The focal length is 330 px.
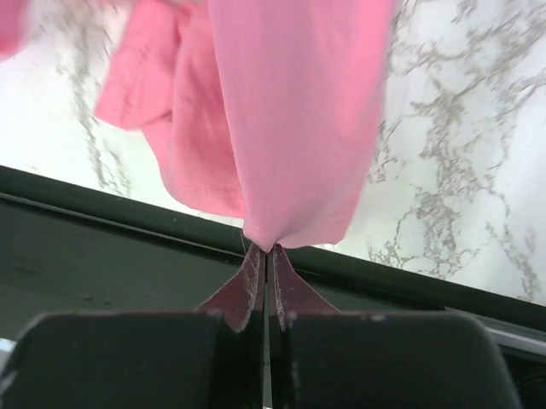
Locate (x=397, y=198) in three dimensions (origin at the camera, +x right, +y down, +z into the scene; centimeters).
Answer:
(8.7, -0.5, 23.2)

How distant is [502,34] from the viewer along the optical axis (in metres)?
0.20

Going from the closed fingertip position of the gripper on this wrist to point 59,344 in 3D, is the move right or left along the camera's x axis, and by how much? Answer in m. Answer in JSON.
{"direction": "left", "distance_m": 0.019}

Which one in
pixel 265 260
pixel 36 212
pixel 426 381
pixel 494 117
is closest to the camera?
pixel 426 381

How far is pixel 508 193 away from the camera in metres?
0.23

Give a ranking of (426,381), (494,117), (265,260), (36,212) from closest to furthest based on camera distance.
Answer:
(426,381)
(265,260)
(494,117)
(36,212)

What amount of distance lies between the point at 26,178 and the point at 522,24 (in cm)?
35.6

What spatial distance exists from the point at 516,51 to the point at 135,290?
310 mm

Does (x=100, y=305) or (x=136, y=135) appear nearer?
(x=136, y=135)

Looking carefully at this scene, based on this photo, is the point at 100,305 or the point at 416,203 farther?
the point at 100,305

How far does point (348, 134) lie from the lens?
21.2cm

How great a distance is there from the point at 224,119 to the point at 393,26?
0.12m

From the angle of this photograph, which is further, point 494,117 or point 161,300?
point 161,300

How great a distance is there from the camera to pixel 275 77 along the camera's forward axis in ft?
0.61

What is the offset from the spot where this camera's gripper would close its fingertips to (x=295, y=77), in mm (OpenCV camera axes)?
(16, -95, 45)

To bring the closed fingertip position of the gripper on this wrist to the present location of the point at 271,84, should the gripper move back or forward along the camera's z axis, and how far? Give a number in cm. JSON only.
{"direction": "forward", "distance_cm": 3.8}

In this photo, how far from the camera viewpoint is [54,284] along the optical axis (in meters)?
0.26

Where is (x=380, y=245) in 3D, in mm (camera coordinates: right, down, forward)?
(79, 29, 240)

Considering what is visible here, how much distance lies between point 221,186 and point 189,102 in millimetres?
55

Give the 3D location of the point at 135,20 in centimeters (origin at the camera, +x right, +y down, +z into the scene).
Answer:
(-8.9, -12.2, 21.6)

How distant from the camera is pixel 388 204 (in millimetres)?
233

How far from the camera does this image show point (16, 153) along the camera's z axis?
24.7 cm

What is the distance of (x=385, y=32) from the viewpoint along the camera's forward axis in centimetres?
20.7

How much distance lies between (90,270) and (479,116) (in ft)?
0.98

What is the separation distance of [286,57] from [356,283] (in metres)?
0.16

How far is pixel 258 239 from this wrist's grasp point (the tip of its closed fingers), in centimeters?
0.8

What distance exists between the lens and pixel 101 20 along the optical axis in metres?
0.22
